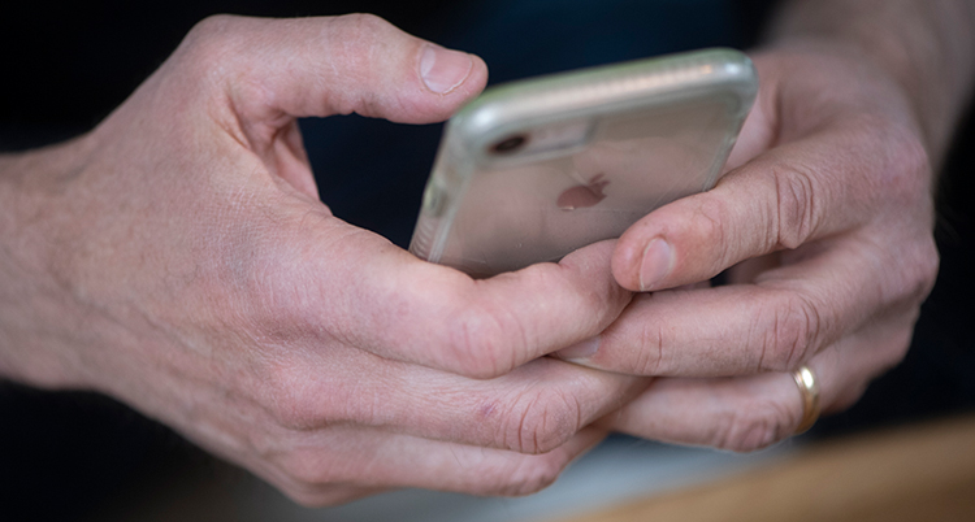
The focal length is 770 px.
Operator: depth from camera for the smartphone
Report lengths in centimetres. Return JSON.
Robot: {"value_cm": 15.5}
